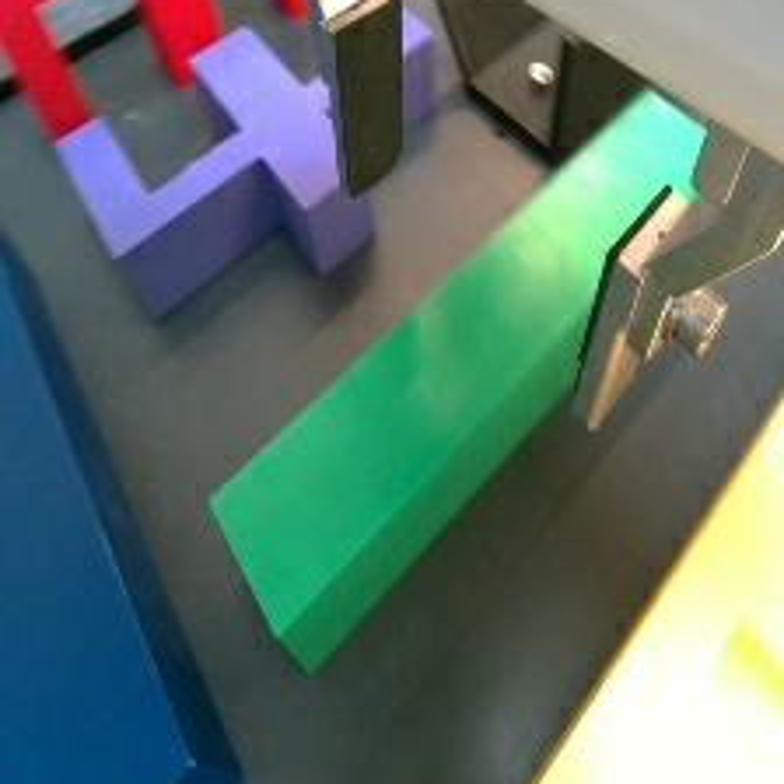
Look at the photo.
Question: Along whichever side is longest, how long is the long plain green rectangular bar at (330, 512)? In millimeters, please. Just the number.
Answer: 196

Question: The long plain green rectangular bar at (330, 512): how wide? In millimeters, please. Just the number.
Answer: 51

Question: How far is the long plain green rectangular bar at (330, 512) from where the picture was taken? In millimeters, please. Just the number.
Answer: 149

